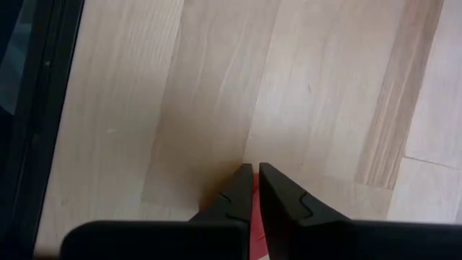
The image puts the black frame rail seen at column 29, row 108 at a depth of 4.1 in.
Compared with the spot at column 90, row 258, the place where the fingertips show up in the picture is higher.
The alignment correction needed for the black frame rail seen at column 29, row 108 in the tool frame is 4.0 in left and 1.1 in up.
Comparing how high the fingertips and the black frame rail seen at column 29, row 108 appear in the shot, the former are lower.
